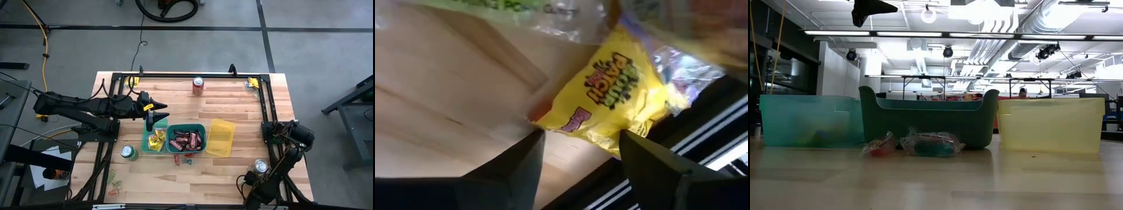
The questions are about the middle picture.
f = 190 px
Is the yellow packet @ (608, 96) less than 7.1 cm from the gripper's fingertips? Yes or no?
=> Yes
